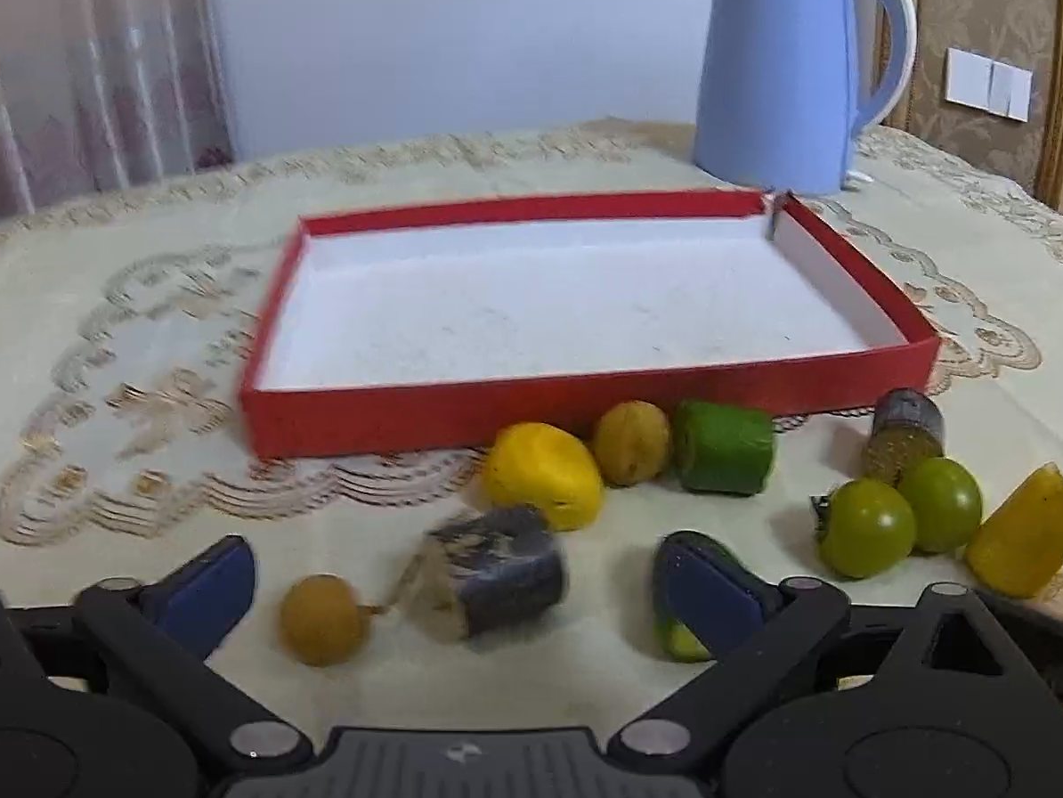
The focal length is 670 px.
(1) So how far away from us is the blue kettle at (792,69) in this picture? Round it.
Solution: 19 in
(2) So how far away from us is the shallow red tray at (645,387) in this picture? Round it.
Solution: 10 in
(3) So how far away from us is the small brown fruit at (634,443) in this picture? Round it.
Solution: 9 in
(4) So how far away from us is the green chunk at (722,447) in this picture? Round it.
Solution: 9 in
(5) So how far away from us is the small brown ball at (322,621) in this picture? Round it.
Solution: 7 in
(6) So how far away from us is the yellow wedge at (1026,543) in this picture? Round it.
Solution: 6 in
